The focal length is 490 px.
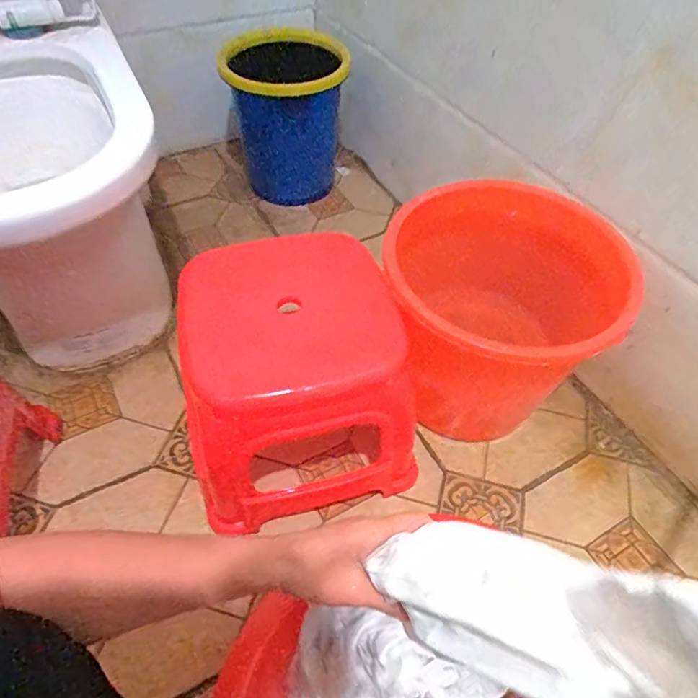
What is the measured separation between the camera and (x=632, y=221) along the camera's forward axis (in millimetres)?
655

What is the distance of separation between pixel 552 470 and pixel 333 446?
33.8cm

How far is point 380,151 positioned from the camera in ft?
3.79

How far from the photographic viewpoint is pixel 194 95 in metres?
1.17

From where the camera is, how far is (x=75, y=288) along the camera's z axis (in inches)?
26.94

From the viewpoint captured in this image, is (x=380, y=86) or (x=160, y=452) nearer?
(x=160, y=452)

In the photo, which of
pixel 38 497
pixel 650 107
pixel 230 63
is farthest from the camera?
pixel 230 63

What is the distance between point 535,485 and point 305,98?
78.4cm

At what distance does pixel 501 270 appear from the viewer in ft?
2.29

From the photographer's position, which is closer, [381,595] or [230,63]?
[381,595]

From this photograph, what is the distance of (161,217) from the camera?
1.05 metres

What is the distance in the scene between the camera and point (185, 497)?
0.71 metres

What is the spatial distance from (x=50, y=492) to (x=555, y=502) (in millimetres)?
727

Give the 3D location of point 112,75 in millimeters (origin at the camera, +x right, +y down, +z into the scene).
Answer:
(-411, -475, 852)

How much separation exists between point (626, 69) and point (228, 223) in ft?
2.56

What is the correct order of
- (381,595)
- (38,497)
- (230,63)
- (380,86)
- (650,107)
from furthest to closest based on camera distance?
(380,86) > (230,63) > (38,497) > (650,107) > (381,595)

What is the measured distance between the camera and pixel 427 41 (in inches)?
37.14

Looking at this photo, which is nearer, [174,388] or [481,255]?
[481,255]

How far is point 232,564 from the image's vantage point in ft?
1.19

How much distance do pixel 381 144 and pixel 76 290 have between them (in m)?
0.76

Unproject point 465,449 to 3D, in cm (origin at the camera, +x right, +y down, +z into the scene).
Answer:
(18.1, 15.7, 76.5)

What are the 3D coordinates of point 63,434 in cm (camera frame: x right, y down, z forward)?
(-43.1, 12.9, 74.3)

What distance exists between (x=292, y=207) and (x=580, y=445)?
0.75 metres
